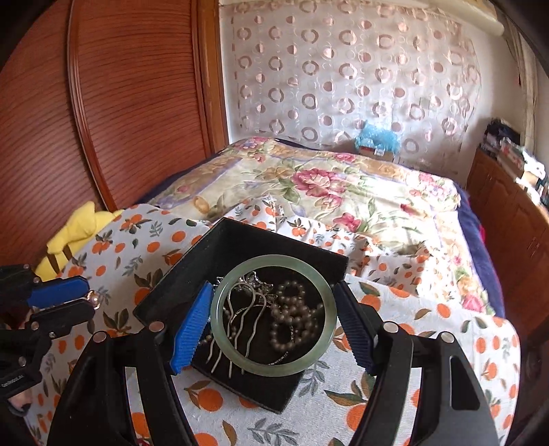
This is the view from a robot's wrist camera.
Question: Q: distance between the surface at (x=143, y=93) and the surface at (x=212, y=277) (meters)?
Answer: 0.943

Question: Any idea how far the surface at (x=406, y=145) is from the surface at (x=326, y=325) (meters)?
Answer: 1.927

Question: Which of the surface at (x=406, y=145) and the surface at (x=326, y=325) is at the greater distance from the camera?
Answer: surface at (x=406, y=145)

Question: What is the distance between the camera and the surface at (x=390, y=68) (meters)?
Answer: 1.117

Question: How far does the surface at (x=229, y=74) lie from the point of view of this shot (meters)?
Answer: 1.656

